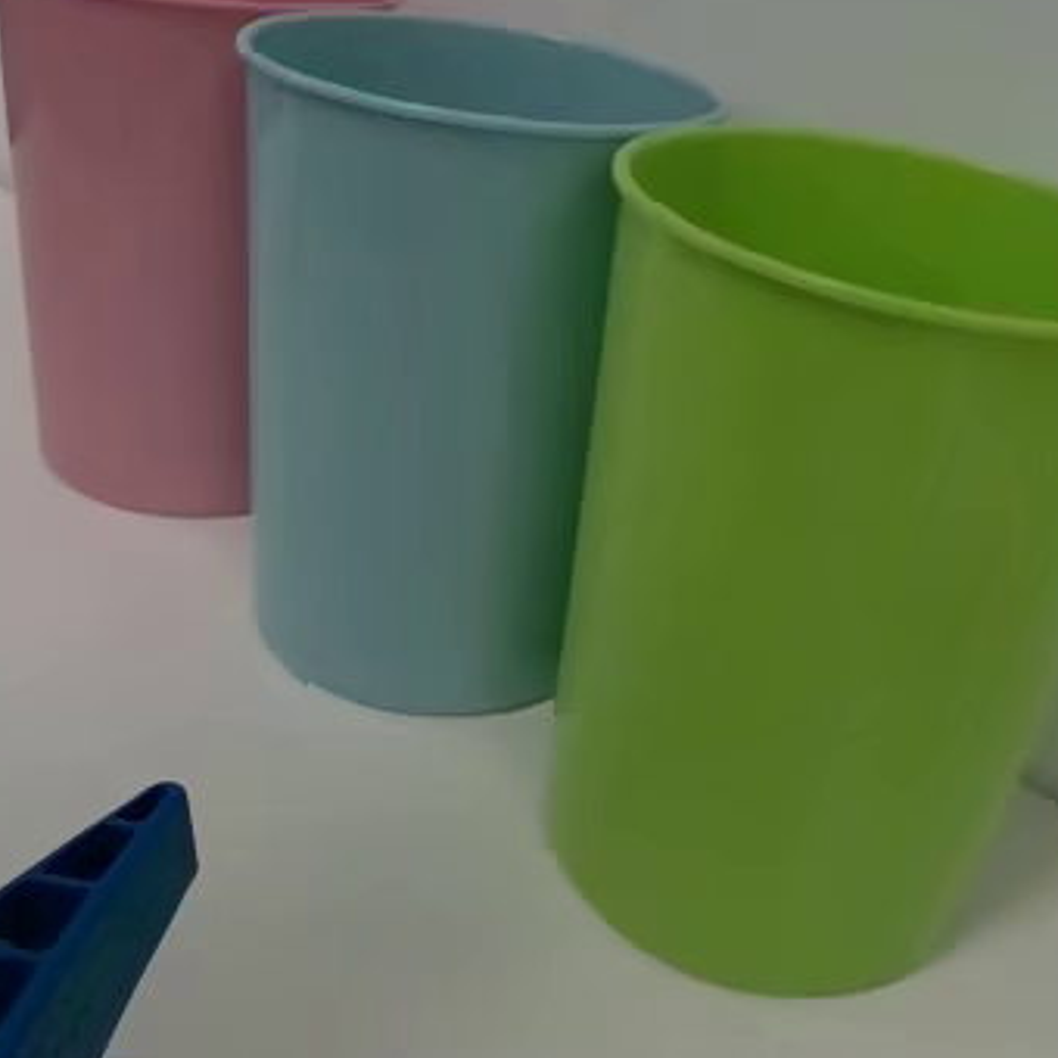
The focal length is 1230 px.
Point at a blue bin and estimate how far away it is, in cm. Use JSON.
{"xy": [424, 362], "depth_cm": 38.4}
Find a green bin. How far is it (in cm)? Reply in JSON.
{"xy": [860, 561], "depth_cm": 29.3}
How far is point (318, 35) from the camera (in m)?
0.441
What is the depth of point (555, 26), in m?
0.507
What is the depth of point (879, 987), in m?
0.373
